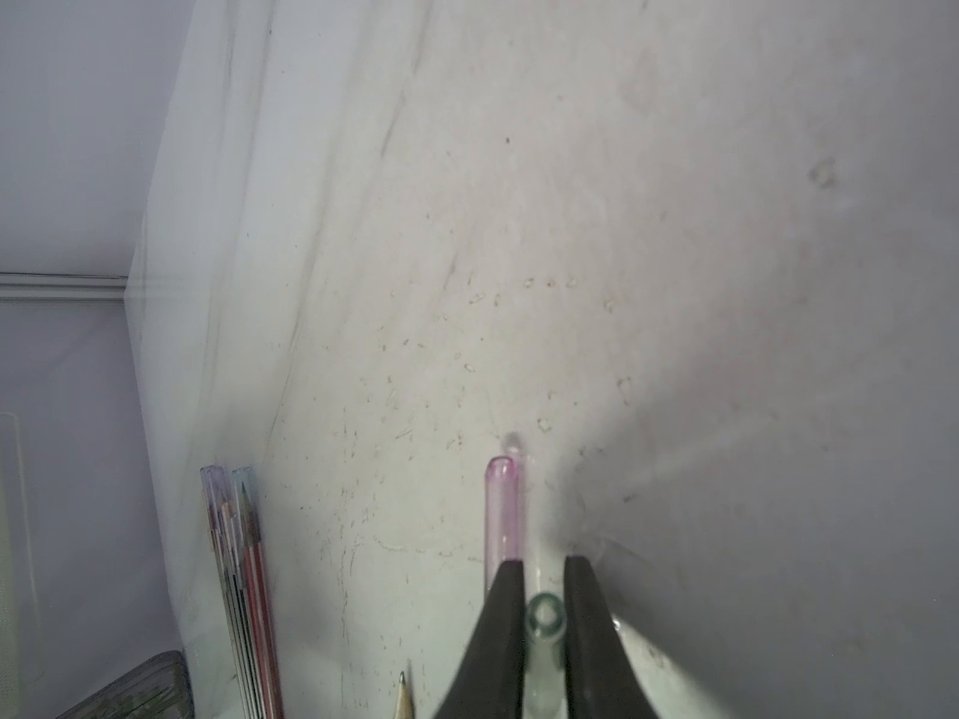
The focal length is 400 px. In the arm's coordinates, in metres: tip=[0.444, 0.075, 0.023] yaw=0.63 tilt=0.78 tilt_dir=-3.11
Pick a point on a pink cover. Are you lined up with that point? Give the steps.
Pink cover: pixel (500, 510)
Going straight down, the gripper lands at: (564, 564)
Offset right in the image ~ -0.015 m
Offset up in the image ~ 0.011 m
Image right, in the arm's axes = (cos(yaw), sin(yaw)) = (cos(0.63), sin(0.63)) = (0.808, 0.589)
Image up, in the arm's axes = (-sin(yaw), cos(yaw)) = (-0.589, 0.808)
Move = offset right * image right + offset up * image up = -0.015 * (0.808, 0.589) + 0.011 * (-0.589, 0.808) = (-0.019, 0.000) m
New position = tip + move = (0.444, 0.075) + (-0.019, 0.000) = (0.425, 0.075) m
Length of the move = sqrt((-0.019)**2 + 0.000**2) = 0.019 m
Lined up (within 0.02 m)? 0.019 < 0.02, so yes
